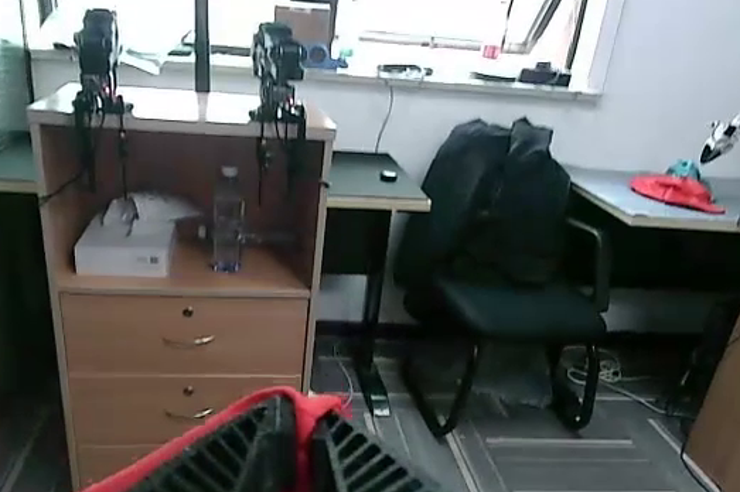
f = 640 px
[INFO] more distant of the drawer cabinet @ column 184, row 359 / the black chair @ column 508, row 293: black chair
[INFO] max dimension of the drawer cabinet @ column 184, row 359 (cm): 53.3
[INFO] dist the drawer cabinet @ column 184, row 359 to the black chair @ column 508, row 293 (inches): 42.1
